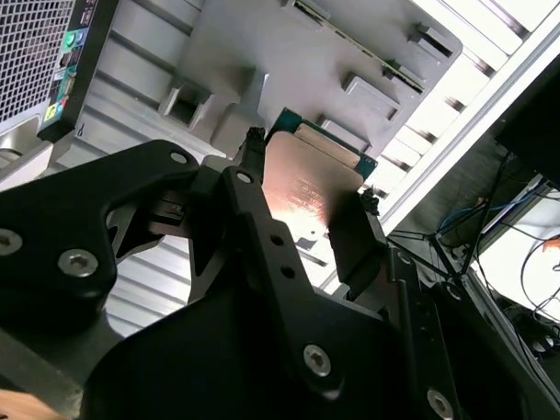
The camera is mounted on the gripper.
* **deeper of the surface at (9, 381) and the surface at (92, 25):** the surface at (92, 25)
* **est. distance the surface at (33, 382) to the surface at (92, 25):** 33.3 cm
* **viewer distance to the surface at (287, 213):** 15.4 cm
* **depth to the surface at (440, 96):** 35.8 cm
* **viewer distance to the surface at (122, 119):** 37.0 cm
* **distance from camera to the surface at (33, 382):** 5.9 cm
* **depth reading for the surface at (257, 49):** 32.9 cm
